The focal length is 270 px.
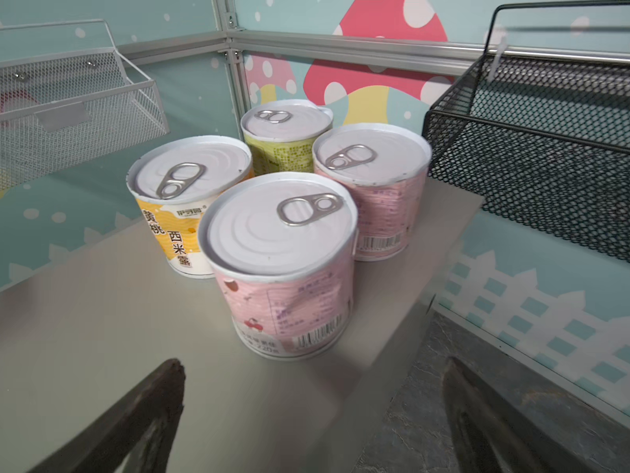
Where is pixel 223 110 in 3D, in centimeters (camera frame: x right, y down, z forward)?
(-23.4, -30.2, 66.4)

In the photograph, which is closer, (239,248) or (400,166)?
(239,248)

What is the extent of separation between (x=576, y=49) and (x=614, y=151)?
0.199 meters

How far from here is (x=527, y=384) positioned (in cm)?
45.7

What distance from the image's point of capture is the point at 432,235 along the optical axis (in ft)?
0.664

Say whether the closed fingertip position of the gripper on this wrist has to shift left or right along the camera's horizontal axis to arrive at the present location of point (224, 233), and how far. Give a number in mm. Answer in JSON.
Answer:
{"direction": "left", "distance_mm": 40}

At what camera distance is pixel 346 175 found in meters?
0.154

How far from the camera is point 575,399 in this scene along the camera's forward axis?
1.447ft

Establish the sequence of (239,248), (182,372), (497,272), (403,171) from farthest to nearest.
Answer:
1. (497,272)
2. (403,171)
3. (239,248)
4. (182,372)

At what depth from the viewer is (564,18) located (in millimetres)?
277

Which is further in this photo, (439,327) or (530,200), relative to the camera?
(439,327)

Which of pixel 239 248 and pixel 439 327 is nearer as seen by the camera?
pixel 239 248

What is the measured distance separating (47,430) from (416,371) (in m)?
0.484

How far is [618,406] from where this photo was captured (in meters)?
0.442

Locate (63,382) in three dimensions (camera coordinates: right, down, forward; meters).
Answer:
(-0.128, 0.070, 0.136)

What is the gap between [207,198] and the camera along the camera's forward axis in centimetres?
14.4

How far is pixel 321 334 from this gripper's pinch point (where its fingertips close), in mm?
43

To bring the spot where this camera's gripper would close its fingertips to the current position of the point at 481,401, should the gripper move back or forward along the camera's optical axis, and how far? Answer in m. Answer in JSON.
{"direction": "back", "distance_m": 0.019}

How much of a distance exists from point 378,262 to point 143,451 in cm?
14.9

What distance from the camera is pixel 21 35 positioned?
37.6 centimetres

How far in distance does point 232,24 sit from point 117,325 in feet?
2.106

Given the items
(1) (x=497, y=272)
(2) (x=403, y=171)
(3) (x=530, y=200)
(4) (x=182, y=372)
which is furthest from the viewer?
(1) (x=497, y=272)

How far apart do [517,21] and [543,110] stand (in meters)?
0.102

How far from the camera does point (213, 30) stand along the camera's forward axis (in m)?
0.564

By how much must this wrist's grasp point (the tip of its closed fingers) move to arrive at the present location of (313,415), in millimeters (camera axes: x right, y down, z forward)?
(1, 30, 28)

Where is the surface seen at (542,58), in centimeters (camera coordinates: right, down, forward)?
(24.1, -17.6, 27.6)

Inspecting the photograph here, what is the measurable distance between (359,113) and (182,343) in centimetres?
46.8
